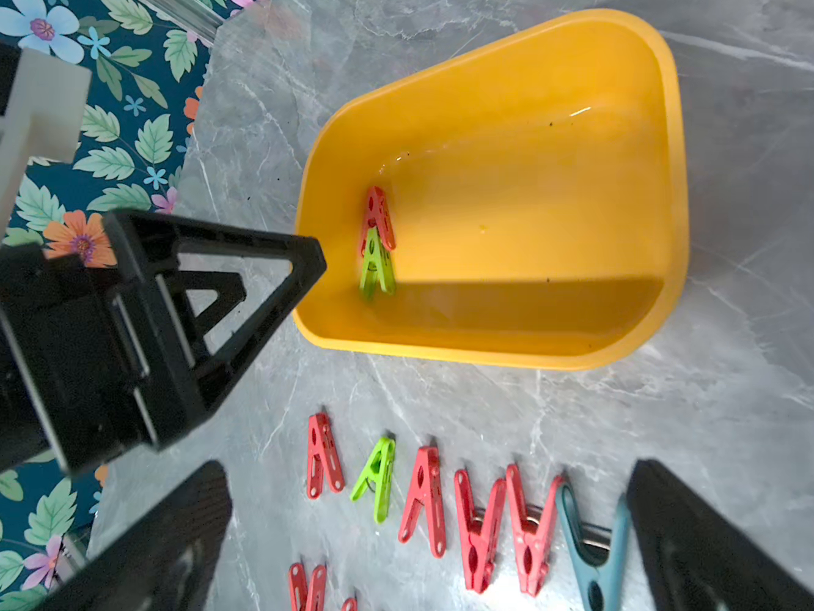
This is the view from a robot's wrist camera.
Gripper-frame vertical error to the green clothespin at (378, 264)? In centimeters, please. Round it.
down: 6
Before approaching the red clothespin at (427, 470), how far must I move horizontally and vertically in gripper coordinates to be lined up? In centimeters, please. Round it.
right: 1; down: 14
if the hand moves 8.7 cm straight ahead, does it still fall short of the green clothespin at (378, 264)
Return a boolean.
true
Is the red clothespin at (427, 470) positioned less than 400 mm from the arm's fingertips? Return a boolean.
true
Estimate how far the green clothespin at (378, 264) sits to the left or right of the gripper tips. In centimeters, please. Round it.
left: 3
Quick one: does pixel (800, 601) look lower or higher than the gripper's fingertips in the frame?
lower
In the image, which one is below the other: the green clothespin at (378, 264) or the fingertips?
the fingertips
